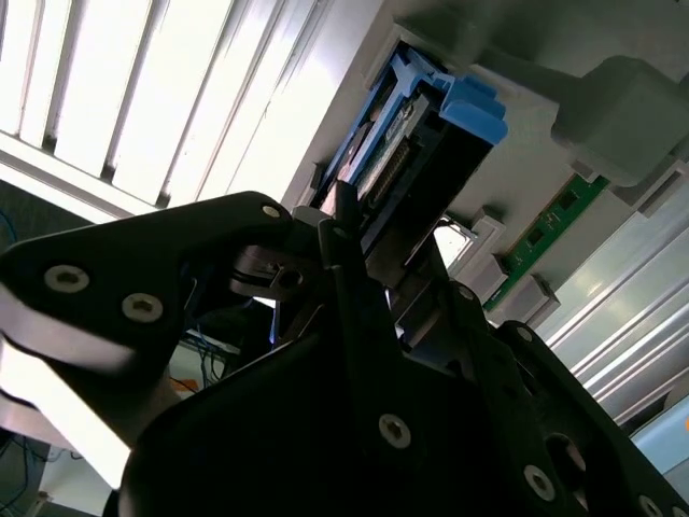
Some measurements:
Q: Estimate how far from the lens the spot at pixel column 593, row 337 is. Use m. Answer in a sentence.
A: In this image, the depth of the spot at pixel column 593, row 337 is roughly 0.342m.
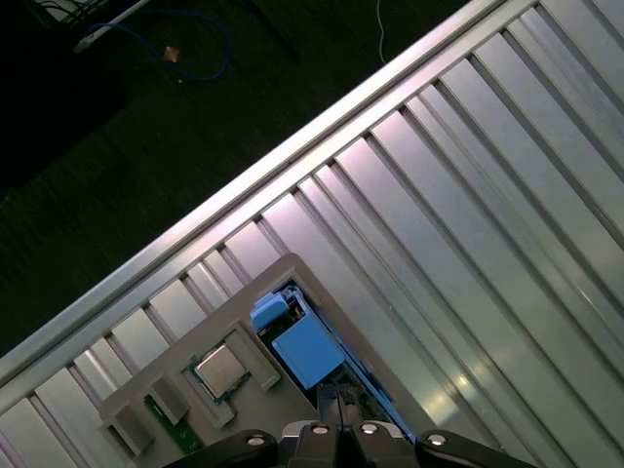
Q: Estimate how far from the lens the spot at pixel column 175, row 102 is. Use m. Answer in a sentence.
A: In this image, the depth of the spot at pixel column 175, row 102 is roughly 1.156m.
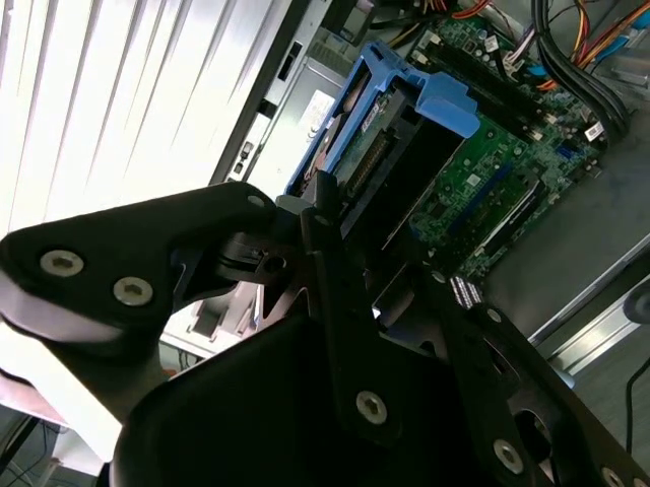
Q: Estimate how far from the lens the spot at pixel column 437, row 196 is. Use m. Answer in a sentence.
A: In this image, the depth of the spot at pixel column 437, row 196 is roughly 0.478m.
